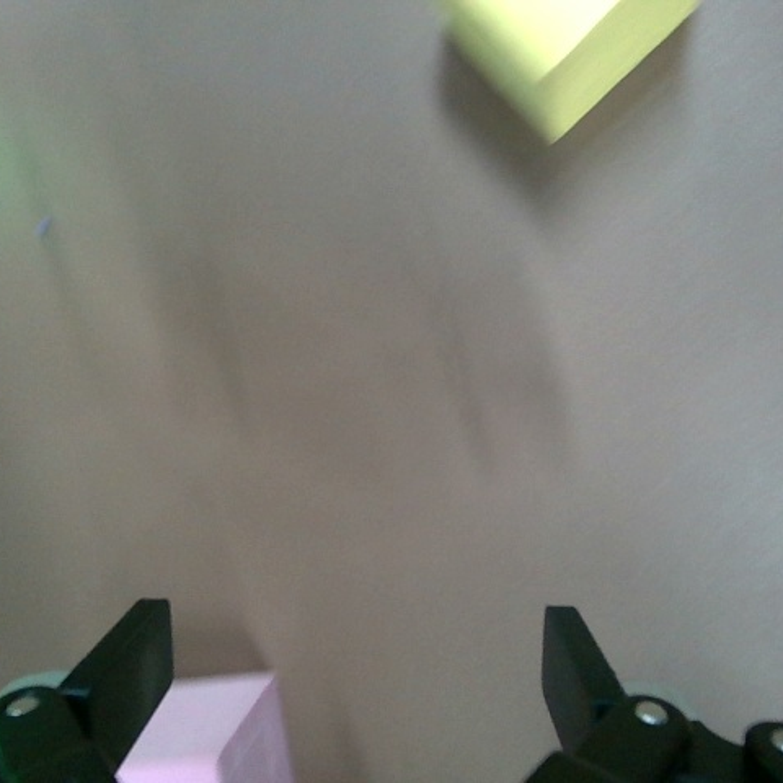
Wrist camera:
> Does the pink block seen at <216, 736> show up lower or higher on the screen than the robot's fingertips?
The pink block seen at <216, 736> is lower in the picture.
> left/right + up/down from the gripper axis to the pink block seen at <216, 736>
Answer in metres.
To line the gripper up with the pink block seen at <216, 736> in its own frame, it should move 0.057 metres to the left and 0.069 metres down.
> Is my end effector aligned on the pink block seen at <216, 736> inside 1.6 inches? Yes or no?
No.
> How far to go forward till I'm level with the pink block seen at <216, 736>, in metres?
Something like 0.062 metres.
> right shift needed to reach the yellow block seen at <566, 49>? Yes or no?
Yes.
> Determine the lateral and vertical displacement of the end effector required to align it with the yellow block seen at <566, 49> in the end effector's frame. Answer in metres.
It's 0.055 metres to the right and 0.155 metres up in the gripper's frame.
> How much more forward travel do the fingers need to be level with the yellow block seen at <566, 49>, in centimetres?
That'd be 1.7 centimetres.
